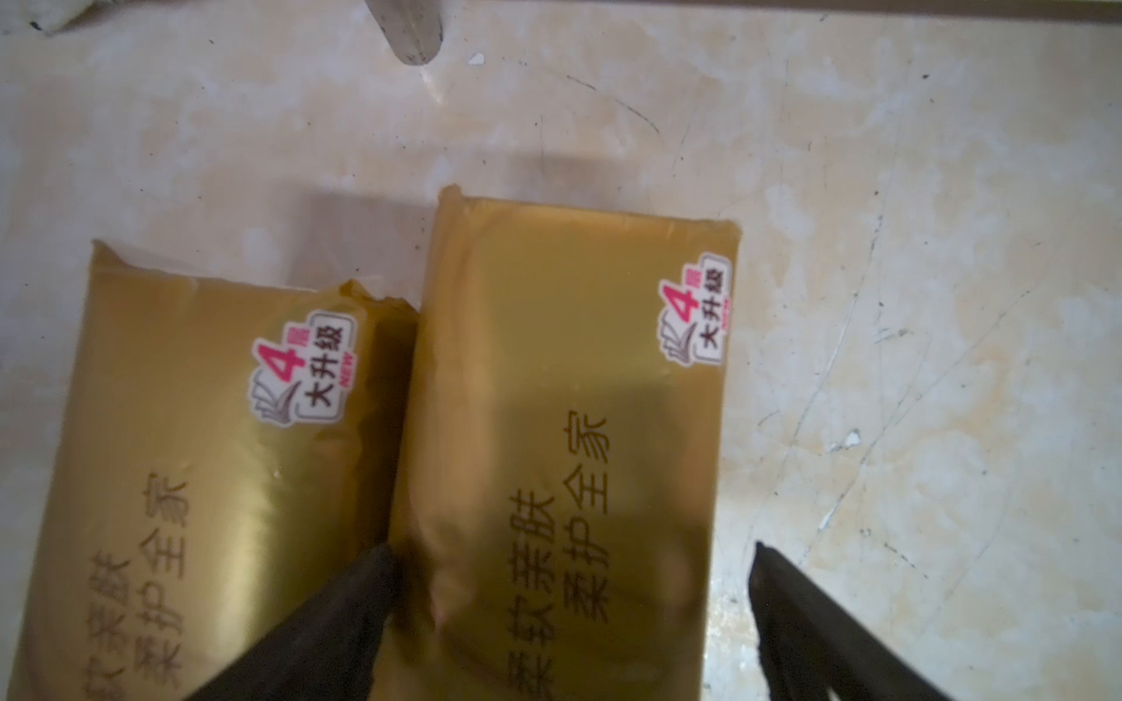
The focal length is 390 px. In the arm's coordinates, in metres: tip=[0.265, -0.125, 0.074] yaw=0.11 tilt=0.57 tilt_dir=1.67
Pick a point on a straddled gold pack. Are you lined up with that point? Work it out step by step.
Straddled gold pack: at (564, 426)
Spot straight below the gripper: (567, 569)
Error right in the image: about 0.000 m
Error up in the image: about 0.032 m
Image right, in the arm's axes = (cos(yaw), sin(yaw)) = (cos(0.11), sin(0.11)) = (0.994, 0.110)
Image up, in the arm's axes = (-sin(yaw), cos(yaw)) = (-0.110, 0.994)
Move = error right * image right + error up * image up = 0.000 * (0.994, 0.110) + 0.032 * (-0.110, 0.994) = (-0.004, 0.032) m
New position = tip + move = (0.265, -0.125) + (-0.004, 0.032) = (0.261, -0.093) m
Length of the move = sqrt((-0.004)^2 + 0.032^2) = 0.032 m
Lined up (within 0.02 m)? 0.032 >= 0.02, so no
